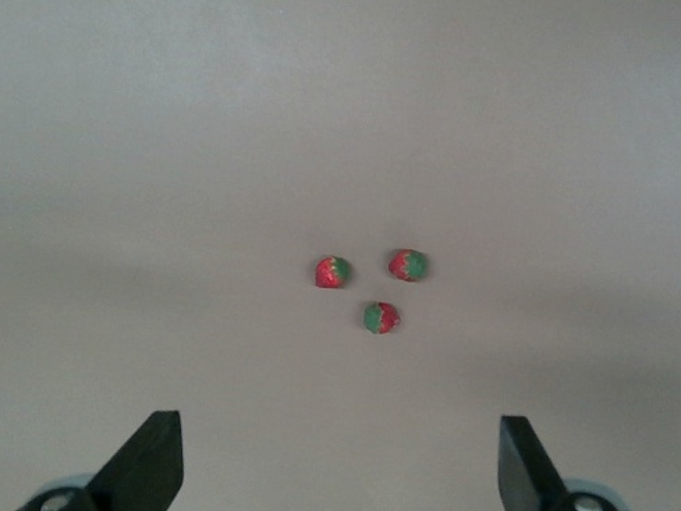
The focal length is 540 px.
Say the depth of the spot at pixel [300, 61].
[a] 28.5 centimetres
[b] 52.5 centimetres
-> [b] 52.5 centimetres
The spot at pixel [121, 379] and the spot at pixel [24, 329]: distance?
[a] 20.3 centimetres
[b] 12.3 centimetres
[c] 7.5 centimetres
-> [b] 12.3 centimetres
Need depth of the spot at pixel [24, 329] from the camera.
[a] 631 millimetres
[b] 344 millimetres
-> [a] 631 millimetres
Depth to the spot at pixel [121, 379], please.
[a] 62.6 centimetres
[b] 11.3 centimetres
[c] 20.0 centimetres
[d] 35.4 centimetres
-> [a] 62.6 centimetres
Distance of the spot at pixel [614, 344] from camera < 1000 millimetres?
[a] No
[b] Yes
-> [b] Yes
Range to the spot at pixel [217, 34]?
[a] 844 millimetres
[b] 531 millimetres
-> [b] 531 millimetres
